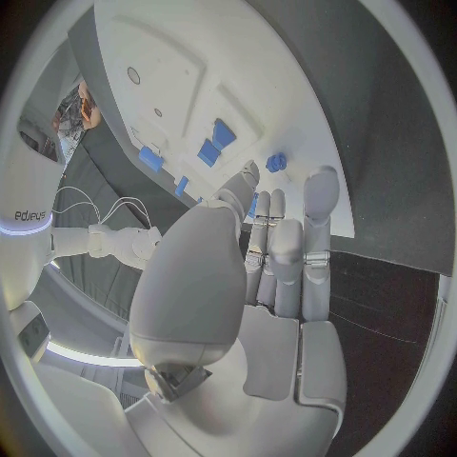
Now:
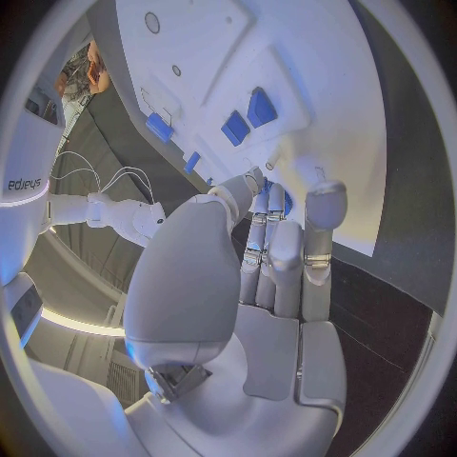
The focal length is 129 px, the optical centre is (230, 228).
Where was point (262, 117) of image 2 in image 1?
[223, 141]
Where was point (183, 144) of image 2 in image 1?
[172, 170]
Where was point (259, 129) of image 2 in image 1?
[226, 150]
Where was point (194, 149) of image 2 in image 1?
[182, 173]
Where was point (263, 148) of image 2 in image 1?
[235, 163]
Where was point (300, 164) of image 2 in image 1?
[265, 170]
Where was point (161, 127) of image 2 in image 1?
[152, 158]
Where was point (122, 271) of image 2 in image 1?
[126, 300]
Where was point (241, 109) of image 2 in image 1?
[209, 137]
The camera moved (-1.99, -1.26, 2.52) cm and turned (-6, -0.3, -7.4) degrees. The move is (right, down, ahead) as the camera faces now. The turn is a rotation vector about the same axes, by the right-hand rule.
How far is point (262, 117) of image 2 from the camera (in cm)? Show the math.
Same point in image 1: (223, 141)
Lens distortion: too large to triangulate
Depth by eye ≈ 7.8 cm
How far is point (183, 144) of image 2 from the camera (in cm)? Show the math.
Same point in image 1: (172, 170)
Lens distortion: too large to triangulate
Depth by eye ≈ 27.6 cm
